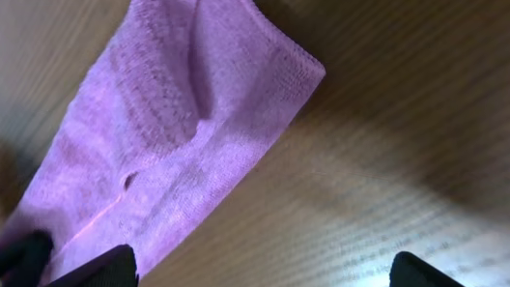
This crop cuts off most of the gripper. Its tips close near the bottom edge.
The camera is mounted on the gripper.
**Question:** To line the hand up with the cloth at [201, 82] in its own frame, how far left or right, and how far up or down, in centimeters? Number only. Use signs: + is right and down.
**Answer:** [-3.0, -4.1]

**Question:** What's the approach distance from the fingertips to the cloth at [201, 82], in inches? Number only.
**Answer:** 3.3

